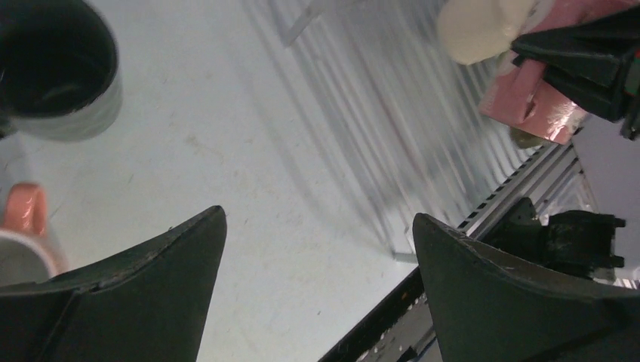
Prompt: right or left: gripper position relative to the dark cup located at (60, 86) in the photo?
Response: right

Prompt: Which way does the peach mug located at (25, 234) need to move, left or right, to be horizontally centred in the photo?
Response: right

Prompt: Is the dark cup located at (60, 86) down or up from the peach mug located at (25, 234) as it appears in the image?
Response: up

Prompt: Does 9 cm of forward motion overshoot the dark cup located at (60, 86), in terms of where the gripper's fingertips end up? Write 1 for yes and 0 for no.
Response: 0

